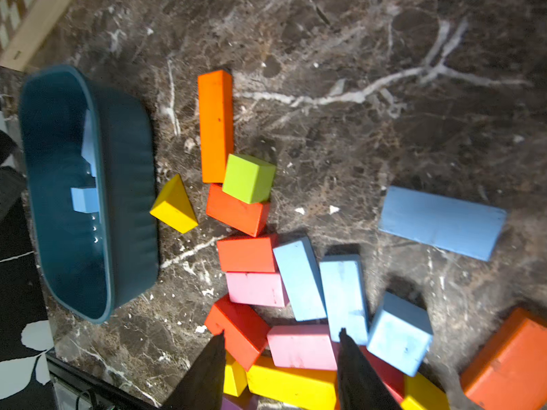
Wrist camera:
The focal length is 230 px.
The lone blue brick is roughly 2.9 centimetres across.
